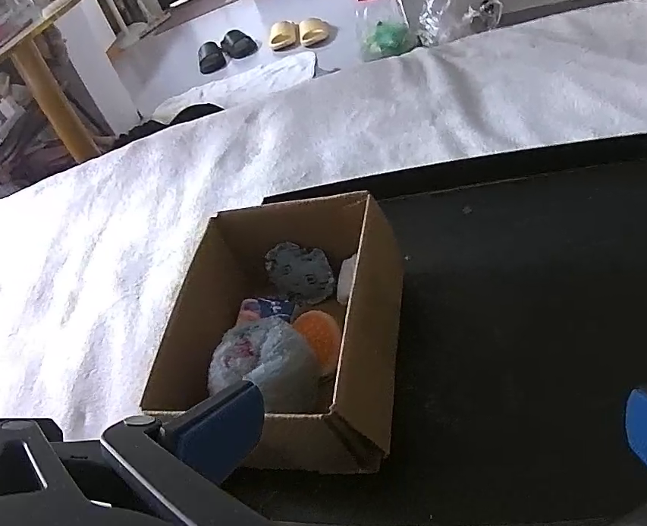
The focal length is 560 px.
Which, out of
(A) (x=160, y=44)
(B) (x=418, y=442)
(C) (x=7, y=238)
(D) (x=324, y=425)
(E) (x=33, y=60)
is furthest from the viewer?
(A) (x=160, y=44)

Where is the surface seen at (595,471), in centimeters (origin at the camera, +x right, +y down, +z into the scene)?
(16.5, 13.4, 30.7)

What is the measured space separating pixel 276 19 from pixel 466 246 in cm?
213.2

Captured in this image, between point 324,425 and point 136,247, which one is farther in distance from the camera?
point 136,247

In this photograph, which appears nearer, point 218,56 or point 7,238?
point 7,238

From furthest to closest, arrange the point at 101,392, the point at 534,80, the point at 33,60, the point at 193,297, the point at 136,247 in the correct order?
1. the point at 33,60
2. the point at 136,247
3. the point at 534,80
4. the point at 101,392
5. the point at 193,297

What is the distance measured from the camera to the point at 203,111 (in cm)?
142.1

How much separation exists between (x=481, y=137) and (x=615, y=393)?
33.7 cm

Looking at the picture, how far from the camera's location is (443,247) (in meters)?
0.482

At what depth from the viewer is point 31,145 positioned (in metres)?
1.550

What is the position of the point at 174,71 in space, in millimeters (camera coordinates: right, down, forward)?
(-683, -823, 2341)

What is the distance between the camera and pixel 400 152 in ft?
2.024

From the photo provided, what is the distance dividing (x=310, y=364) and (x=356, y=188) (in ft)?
0.735

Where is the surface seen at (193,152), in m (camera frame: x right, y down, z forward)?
(-0.194, -0.158, 0.807)

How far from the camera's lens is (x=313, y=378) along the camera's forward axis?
38.4cm

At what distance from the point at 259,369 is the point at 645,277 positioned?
0.293 m

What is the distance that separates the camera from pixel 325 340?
0.425 meters

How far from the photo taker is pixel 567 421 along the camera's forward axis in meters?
0.337

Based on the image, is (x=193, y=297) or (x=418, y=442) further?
(x=193, y=297)

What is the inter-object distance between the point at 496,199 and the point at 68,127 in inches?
47.02

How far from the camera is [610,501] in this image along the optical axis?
0.291 m

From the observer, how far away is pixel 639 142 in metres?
0.443

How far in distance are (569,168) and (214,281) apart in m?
0.332
